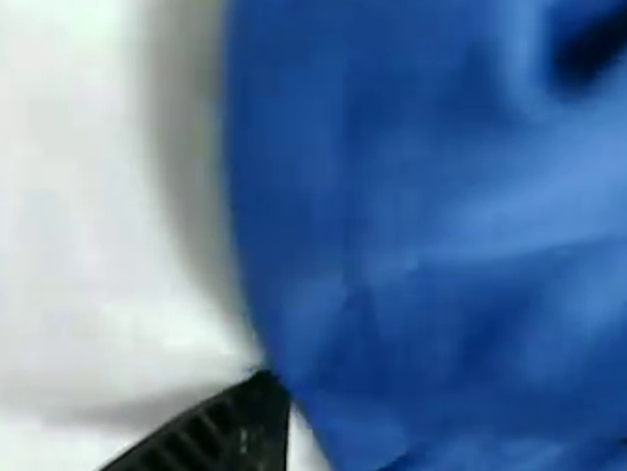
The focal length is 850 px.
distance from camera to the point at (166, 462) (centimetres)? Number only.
10.1

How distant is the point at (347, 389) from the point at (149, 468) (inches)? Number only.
1.2

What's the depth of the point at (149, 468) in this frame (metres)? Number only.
0.101

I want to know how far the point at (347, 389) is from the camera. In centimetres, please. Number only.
11.8

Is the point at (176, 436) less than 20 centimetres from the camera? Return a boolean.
True

